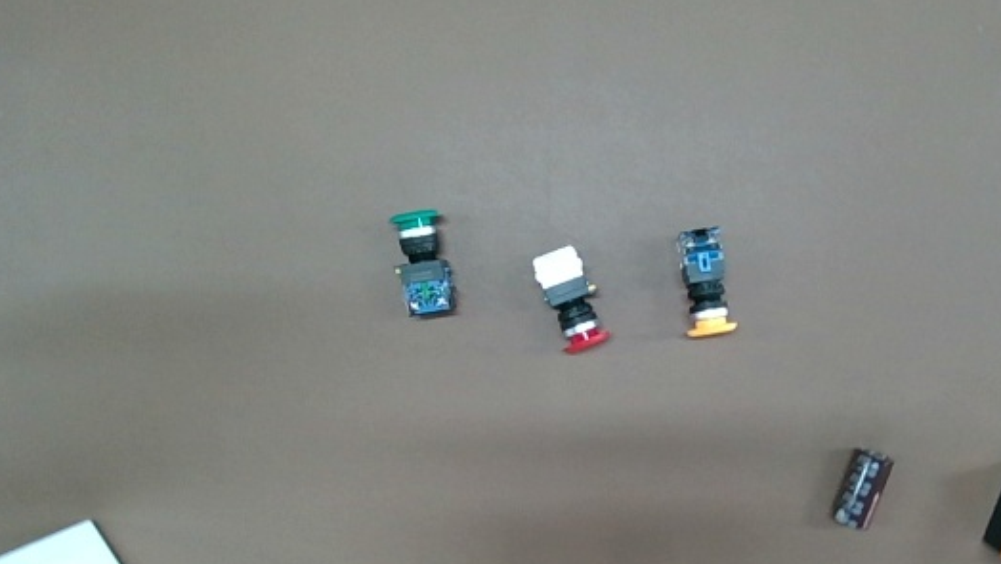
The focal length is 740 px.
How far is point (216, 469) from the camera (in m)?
0.620
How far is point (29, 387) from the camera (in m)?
0.611
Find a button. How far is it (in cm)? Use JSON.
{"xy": [423, 274], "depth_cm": 56.8}
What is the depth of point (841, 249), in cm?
59.0
